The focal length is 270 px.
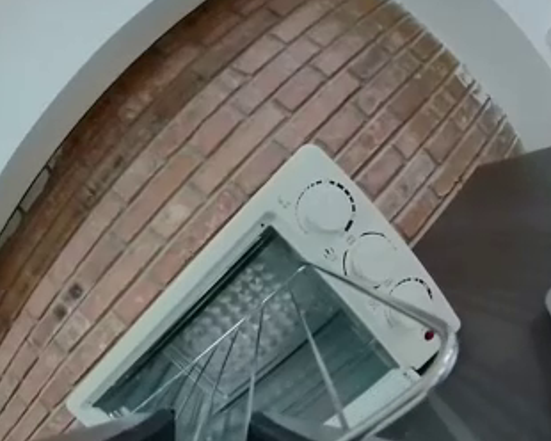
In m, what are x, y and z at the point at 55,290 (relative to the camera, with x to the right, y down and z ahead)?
(-0.488, 0.139, 0.460)

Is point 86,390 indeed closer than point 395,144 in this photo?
Yes

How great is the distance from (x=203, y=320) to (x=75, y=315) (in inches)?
11.94

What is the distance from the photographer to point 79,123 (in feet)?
1.65

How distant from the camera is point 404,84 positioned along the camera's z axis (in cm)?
61.1

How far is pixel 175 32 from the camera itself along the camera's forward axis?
0.55 meters

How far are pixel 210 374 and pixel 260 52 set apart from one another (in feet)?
2.29

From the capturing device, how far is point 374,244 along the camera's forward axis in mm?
253

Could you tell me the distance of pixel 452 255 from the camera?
425 millimetres

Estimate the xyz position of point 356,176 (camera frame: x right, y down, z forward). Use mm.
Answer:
(166, -91, 571)

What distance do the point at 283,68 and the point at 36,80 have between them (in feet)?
1.61

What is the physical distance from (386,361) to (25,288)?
0.74m

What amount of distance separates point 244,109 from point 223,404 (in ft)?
1.99

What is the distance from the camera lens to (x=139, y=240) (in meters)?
0.50

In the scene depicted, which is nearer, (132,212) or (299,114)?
(132,212)

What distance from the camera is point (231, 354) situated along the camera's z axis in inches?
19.06

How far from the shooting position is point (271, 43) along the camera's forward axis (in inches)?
22.80

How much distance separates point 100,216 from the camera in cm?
49.3

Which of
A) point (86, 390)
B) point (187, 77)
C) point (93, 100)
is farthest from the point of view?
point (187, 77)

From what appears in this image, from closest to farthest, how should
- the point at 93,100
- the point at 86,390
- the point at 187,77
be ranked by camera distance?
1. the point at 86,390
2. the point at 93,100
3. the point at 187,77

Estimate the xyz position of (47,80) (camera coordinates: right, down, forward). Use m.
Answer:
(-0.391, -0.284, 0.371)

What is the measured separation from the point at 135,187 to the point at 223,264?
36.8 cm

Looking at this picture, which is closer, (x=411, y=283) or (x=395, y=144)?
(x=411, y=283)
